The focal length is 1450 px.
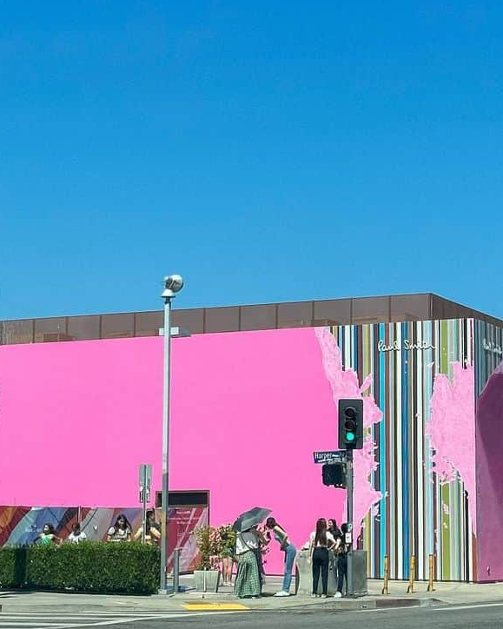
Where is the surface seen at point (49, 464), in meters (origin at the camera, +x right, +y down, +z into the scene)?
(-6.18, 4.58, 45.01)

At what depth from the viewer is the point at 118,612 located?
2536 cm

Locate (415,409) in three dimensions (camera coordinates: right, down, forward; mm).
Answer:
(4464, 2589, 39313)

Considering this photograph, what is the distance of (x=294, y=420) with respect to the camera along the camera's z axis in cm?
4092

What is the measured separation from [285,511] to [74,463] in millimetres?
7500

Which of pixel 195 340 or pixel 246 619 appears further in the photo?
pixel 195 340

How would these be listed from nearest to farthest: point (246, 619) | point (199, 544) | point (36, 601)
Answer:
point (246, 619), point (36, 601), point (199, 544)

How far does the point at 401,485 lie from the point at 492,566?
133 inches

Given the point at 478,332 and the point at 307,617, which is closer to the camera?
the point at 307,617

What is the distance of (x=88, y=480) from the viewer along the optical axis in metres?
44.2

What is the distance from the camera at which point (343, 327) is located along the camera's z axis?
40821 mm

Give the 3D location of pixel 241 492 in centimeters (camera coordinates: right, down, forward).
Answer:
(-26, 505, 4150)

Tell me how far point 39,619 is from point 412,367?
18.1 m

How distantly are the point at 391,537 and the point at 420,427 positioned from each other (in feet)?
9.92

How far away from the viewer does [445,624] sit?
21021 mm

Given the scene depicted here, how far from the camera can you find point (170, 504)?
4204 centimetres

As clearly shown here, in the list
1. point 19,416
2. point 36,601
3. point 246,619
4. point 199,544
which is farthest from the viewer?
point 19,416

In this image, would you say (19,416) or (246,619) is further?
(19,416)

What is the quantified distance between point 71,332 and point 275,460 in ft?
31.3

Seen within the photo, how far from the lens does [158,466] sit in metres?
43.3

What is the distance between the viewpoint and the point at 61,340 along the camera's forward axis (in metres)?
46.5

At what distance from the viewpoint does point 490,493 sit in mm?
39709

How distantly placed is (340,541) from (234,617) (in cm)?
686
